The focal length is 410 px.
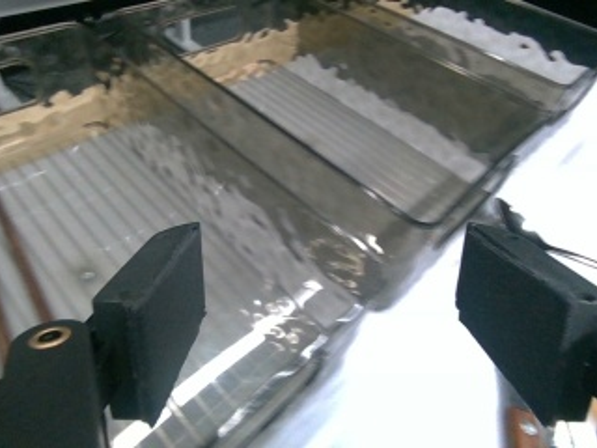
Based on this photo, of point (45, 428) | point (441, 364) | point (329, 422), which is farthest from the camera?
point (441, 364)

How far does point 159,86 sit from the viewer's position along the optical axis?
0.735 ft

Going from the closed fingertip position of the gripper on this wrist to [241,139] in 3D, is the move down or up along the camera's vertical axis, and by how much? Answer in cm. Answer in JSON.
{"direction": "up", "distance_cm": 5.7}

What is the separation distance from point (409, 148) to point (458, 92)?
0.060 m

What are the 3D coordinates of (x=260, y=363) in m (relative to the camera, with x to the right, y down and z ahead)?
(-0.019, 0.070, 0.204)

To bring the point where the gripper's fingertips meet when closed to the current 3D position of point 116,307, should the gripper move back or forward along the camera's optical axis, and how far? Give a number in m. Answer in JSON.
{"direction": "back", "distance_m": 0.047}

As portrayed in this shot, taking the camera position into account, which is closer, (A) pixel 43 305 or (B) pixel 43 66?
(A) pixel 43 305

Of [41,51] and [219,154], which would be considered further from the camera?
[41,51]

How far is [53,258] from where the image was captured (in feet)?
0.744

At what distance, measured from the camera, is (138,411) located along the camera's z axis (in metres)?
0.070

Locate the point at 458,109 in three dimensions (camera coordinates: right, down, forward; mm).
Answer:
(117, -84, 297)

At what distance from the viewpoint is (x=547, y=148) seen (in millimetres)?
367

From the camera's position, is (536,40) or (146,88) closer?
(146,88)

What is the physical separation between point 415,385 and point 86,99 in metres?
0.282

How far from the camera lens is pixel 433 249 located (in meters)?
0.215

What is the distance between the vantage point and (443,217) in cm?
18.0

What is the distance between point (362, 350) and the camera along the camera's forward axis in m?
0.216

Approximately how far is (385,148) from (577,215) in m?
0.155

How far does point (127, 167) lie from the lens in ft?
0.924

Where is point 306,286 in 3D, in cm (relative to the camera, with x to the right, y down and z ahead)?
(0.5, 3.4, 21.9)

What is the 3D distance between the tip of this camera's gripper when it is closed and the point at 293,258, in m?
0.092

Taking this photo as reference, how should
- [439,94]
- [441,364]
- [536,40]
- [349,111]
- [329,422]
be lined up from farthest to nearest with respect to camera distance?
[536,40], [349,111], [439,94], [441,364], [329,422]

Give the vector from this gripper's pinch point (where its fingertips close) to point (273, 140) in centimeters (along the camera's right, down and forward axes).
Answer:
(-2.2, -5.2, 10.1)

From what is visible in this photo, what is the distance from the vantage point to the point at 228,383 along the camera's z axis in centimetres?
19.5

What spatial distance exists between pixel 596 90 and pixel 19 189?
565mm

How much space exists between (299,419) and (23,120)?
10.15 inches

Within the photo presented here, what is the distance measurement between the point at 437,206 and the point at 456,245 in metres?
0.036
